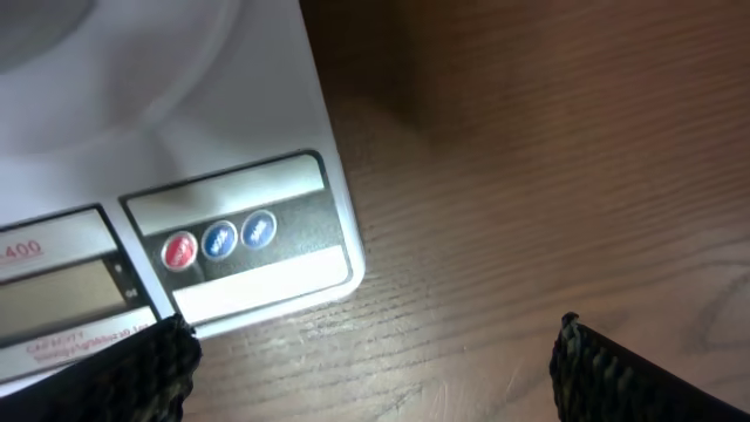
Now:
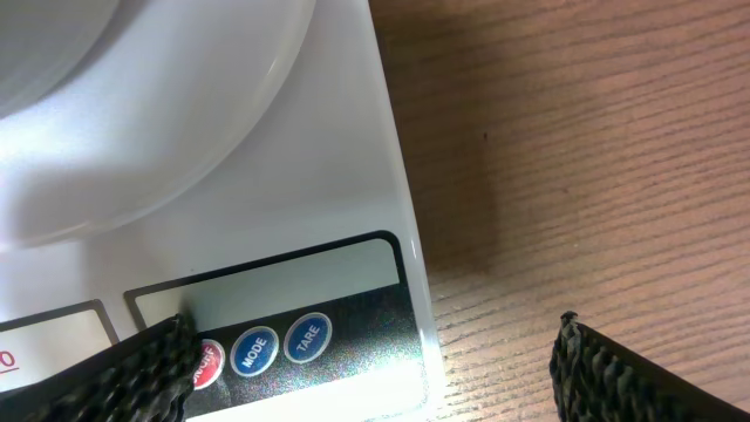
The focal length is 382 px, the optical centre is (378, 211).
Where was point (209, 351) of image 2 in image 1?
[185, 241]
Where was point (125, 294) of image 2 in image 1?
[119, 198]
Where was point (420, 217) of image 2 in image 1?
[344, 142]
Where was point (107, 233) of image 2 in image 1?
[100, 152]
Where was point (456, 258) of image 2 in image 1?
[374, 174]
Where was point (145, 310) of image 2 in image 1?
[136, 210]
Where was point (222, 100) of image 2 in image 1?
[179, 49]
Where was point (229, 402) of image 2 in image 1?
[203, 279]
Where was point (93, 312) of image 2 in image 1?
[95, 211]
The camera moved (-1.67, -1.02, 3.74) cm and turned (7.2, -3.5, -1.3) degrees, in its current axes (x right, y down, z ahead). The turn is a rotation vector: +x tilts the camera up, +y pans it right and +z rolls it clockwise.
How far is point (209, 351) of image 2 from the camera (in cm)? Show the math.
Match in image 1: (185, 241)
Lens distortion: small
Corrected for the turn = (185, 241) rotated by (-7.2, 3.5, 1.3) degrees = (209, 284)
Shift in y = 284 - 351 = -67 px
Pixels from centre = 284 - 211 = 73 px
Depth = (focal length * move down - pixels from centre * move ahead) / shift = (382 * (-1.02) - 73 * 3.74) / (-67) = (-389.64 - 273.02) / (-67) = -662.66 / (-67) = 9.9 cm
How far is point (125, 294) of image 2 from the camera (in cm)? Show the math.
Match in image 1: (119, 198)
Lens distortion: small
Corrected for the turn = (119, 198) rotated by (-7.2, 3.5, 1.3) degrees = (151, 240)
Shift in y = 240 - 294 = -54 px
Pixels from centre = 240 - 211 = 29 px
Depth = (focal length * move down - pixels from centre * move ahead) / shift = (382 * (-1.02) - 29 * 3.74) / (-54) = (-389.64 - 108.46) / (-54) = -498.1 / (-54) = 9.2 cm
